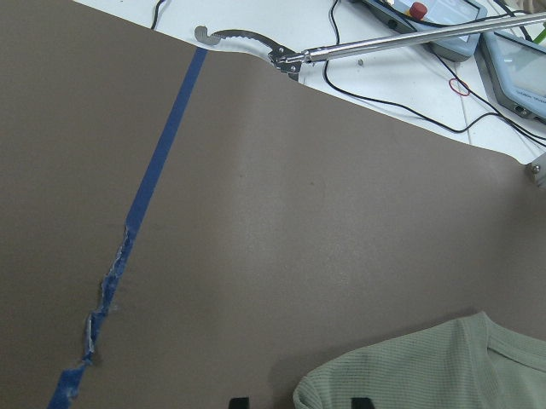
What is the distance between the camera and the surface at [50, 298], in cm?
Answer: The surface at [50, 298] sits about 22.0 centimeters away.
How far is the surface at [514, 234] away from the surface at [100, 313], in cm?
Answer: That's roughly 35.8 centimeters.
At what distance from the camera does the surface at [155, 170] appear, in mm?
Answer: 285 millimeters from the camera.
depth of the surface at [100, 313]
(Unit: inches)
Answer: It's 8.8 inches away.
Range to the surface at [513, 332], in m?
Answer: 0.311 meters.
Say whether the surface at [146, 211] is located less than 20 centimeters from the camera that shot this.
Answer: no
